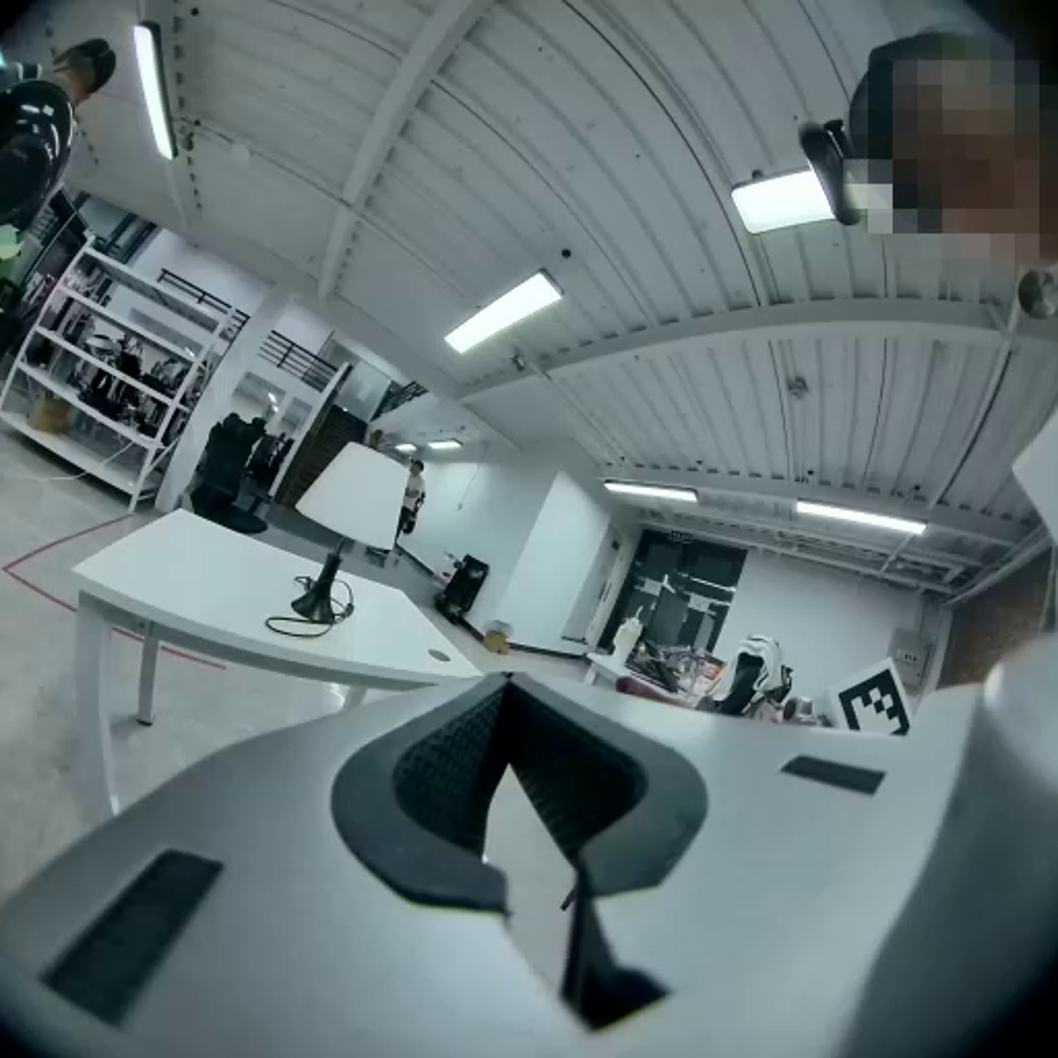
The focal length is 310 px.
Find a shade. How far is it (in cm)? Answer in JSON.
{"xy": [356, 496], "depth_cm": 55.8}
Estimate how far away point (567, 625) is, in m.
4.58
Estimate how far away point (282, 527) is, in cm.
363.5
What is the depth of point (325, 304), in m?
2.80
